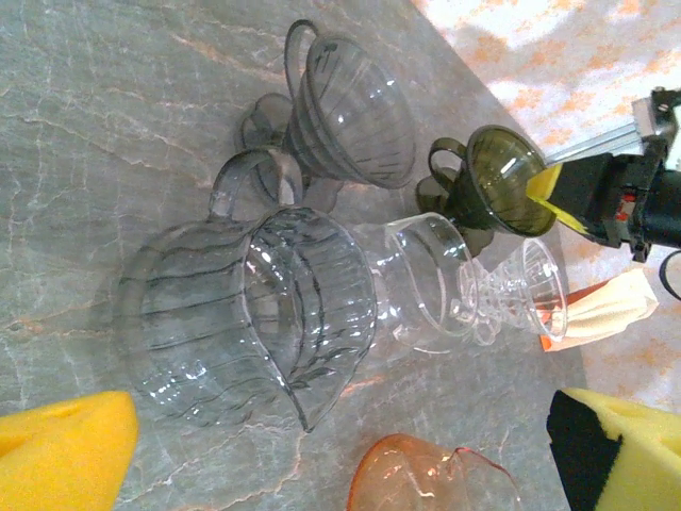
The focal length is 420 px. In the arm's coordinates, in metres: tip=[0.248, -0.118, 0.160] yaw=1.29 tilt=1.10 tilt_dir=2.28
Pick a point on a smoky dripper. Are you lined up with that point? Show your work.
Smoky dripper: pixel (356, 117)
Where the gripper would land if lowered vertically: (104, 420)
Error right in the picture: about 0.114 m
Error up in the picture: about 0.206 m
Picture right, in the arm's axes = (cos(yaw), sin(yaw)) = (cos(1.29), sin(1.29)) = (0.277, 0.961)
Picture up, in the arm's axes = (-sin(yaw), cos(yaw)) = (-0.961, 0.277)
Move = error right * picture right + error up * picture up = 0.114 * (0.277, 0.961) + 0.206 * (-0.961, 0.277) = (-0.166, 0.167) m
Target = tip + move = (0.248, -0.118) + (-0.166, 0.167) = (0.082, 0.049) m
Distance to move = sqrt((-0.166)^2 + 0.167^2) = 0.235 m
Lined up (within 0.02 m)? 0.235 >= 0.02, so no
